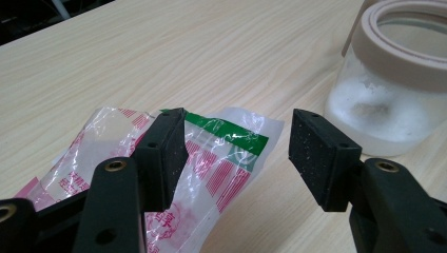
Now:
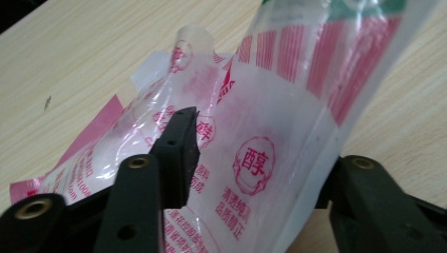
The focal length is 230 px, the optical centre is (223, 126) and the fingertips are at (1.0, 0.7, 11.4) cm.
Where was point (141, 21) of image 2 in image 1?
[62, 102]
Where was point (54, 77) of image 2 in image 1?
out of view
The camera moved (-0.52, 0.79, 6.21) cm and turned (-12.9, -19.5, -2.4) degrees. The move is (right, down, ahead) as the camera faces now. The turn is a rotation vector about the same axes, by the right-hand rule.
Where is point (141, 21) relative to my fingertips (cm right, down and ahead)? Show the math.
Match in image 1: (62, 102)
Lens distortion: small
Corrected for the turn = (62, 102) rotated by (12.9, 19.5, 2.4) degrees = (157, 51)
Shift in y = 51 - 21 = 30 px
Pixels from centre = 51 - 126 = -75 px
Depth = (focal length * move down - pixels from centre * move ahead) / shift = (230 * 0.79 - (-75) * 6.21) / 30 = (181.7 - (-465.75)) / 30 = 647.45 / 30 = 21.6 cm
Right of the camera: about -7.8 cm
Down from the camera: about -10.0 cm
From the fingertips = (right, down, depth) - fingertips = (-7.8, -10.0, 21.6) - (1.0, 0.7, 11.4) = (-8.8, -10.7, 10.2) cm
Is that point where the fingertips would close? no
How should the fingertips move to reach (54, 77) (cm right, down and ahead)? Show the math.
Match in image 1: out of view, so can't triangulate
Depth: about 23.4 cm
Right of the camera: about -17.5 cm
Down from the camera: about -5.1 cm
From the fingertips = (right, down, depth) - fingertips = (-17.5, -5.1, 23.4) - (1.0, 0.7, 11.4) = (-18.5, -5.8, 12.0) cm
Is that point where the fingertips would close? no
